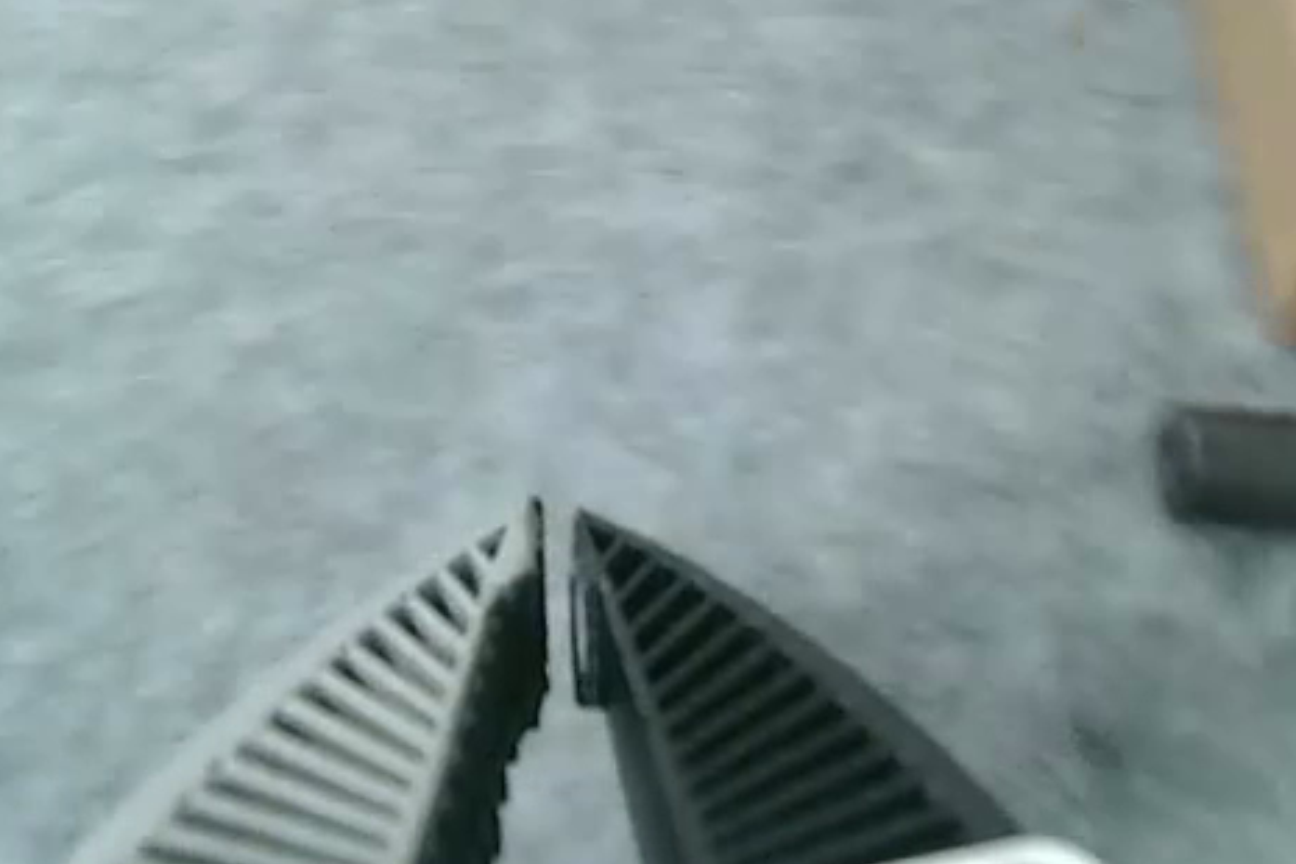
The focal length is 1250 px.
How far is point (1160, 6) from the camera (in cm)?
23.3
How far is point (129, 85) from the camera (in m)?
0.236
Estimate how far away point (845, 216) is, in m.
0.211
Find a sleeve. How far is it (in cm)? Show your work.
Position in the image: (1283, 469)
Edge pixels: (1281, 530), (1290, 411)
Apparent size = √((1290 − 1281)² + (530 − 411)²) = 119 px
Physical size ≈ 1.7 cm
Depth = focal length × physical size / apparent size = 1250 × 1.7 / 119 = 17.9 cm
